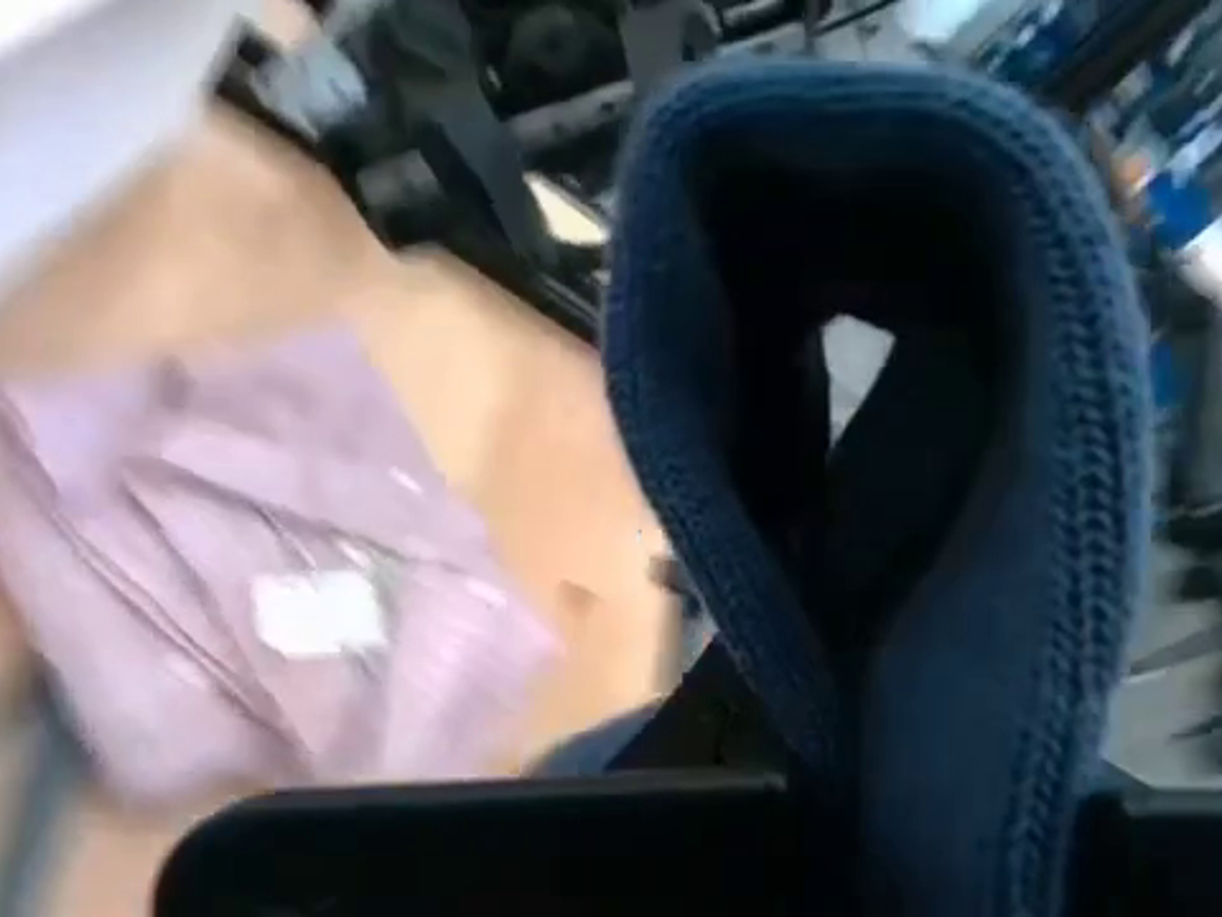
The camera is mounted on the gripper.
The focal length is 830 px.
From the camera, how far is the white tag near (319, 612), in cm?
Depth: 41.0 centimeters.
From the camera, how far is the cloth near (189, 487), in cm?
Depth: 39.0 centimeters.
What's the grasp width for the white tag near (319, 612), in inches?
Probably around 1.6 inches.
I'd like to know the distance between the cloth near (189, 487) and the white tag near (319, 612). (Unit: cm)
I get 8.4 centimeters.
